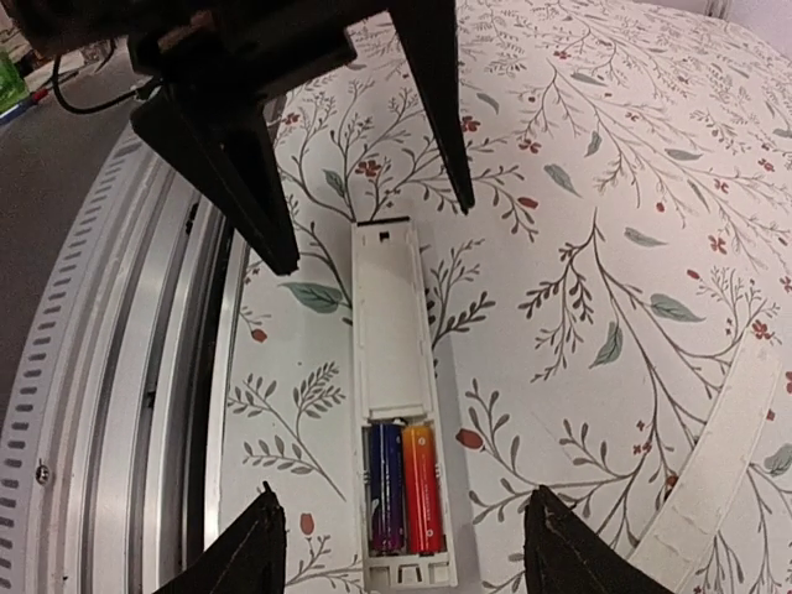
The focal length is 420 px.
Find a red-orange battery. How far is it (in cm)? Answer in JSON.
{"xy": [425, 516], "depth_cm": 12.0}
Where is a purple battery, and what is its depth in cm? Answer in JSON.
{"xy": [386, 464], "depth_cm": 13.0}
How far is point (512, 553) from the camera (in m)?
0.128
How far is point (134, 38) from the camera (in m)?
0.102
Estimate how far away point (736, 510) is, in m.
0.120
